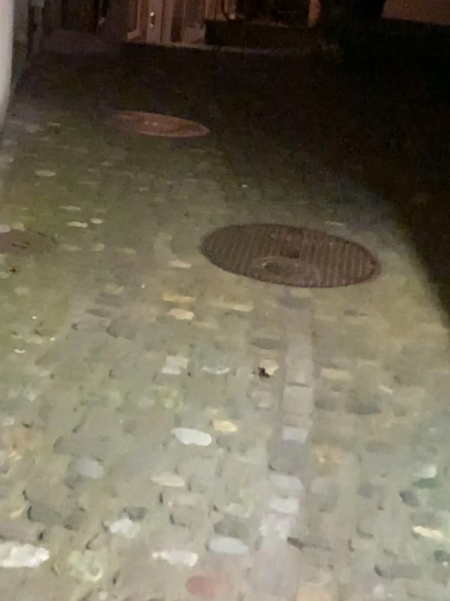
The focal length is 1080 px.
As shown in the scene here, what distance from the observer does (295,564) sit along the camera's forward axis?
2262mm

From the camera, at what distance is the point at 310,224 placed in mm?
4603

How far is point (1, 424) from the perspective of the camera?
8.69ft

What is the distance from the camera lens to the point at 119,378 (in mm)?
3000

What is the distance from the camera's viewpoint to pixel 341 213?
480cm

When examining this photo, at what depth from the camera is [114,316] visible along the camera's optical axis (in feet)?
11.2

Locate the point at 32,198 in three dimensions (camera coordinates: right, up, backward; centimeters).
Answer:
(-80, 42, -446)

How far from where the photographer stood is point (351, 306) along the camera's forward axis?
3771 millimetres

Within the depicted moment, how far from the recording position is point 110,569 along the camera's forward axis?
7.10 ft

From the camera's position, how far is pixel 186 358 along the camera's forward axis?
10.5 feet

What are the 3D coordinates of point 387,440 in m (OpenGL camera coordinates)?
(0.42, -0.36, -2.85)

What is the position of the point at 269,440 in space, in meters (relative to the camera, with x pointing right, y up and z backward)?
(0.11, -0.36, -2.77)
